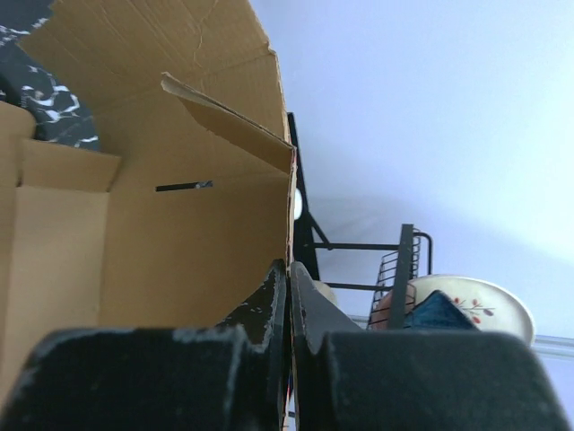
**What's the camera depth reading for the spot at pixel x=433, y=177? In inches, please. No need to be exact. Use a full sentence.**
The distance between the lens and the spot at pixel x=433, y=177 is 23 in.

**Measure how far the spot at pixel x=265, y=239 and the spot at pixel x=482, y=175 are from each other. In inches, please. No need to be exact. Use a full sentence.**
The spot at pixel x=265, y=239 and the spot at pixel x=482, y=175 are 19 in apart.

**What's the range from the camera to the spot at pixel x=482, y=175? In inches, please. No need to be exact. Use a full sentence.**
The z-distance from the camera to the spot at pixel x=482, y=175 is 21 in.

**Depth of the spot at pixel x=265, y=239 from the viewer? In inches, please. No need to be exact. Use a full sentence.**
The spot at pixel x=265, y=239 lies at roughly 8 in from the camera.

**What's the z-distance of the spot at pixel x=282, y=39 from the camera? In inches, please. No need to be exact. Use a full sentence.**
Looking through the camera, the spot at pixel x=282, y=39 is about 21 in away.

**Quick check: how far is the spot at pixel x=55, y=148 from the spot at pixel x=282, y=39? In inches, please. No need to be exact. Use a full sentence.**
The segment joining the spot at pixel x=55, y=148 and the spot at pixel x=282, y=39 has a length of 16 in.

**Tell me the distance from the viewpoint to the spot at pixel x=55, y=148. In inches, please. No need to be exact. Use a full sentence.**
The depth of the spot at pixel x=55, y=148 is 9 in.

